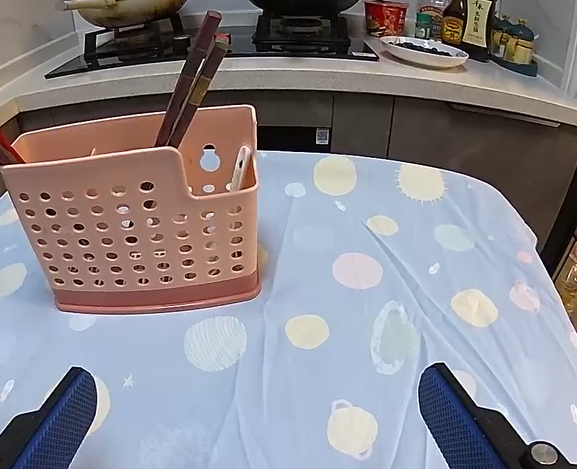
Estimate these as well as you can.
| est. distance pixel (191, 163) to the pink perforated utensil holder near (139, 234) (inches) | 2.9 |
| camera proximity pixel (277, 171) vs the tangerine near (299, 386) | Not in the image. |
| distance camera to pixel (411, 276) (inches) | 14.0 |
